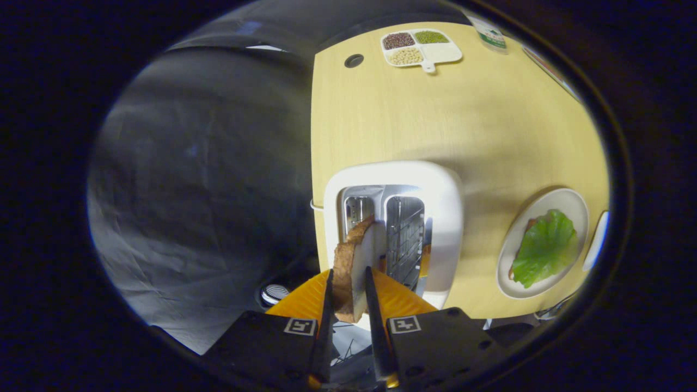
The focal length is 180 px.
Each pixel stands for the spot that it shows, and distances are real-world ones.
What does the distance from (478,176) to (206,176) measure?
644 mm

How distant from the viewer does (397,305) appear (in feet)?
0.282

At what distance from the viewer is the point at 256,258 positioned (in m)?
0.589

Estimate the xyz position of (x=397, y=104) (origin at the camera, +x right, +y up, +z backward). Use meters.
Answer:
(0.083, 0.209, -0.275)

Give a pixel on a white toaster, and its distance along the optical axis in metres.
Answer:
(444, 218), 0.109 metres

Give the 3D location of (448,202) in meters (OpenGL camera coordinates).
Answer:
(0.064, 0.001, -0.107)

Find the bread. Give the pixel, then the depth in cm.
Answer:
(351, 272), 10.8 cm

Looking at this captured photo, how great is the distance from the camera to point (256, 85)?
0.385 meters

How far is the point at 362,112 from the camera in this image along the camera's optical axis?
0.320 meters

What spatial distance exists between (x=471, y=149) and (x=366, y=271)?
249 millimetres

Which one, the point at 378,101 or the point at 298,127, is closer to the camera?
the point at 378,101

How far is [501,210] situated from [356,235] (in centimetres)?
23.5

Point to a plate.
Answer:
(514,239)

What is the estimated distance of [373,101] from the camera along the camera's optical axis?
30.2 cm

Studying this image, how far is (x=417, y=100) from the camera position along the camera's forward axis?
9.94 inches

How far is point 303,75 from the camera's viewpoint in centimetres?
47.9

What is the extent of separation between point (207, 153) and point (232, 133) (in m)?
0.104

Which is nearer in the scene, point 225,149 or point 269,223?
point 225,149

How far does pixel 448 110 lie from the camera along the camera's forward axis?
0.226 meters

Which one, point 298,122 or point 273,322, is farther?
point 298,122
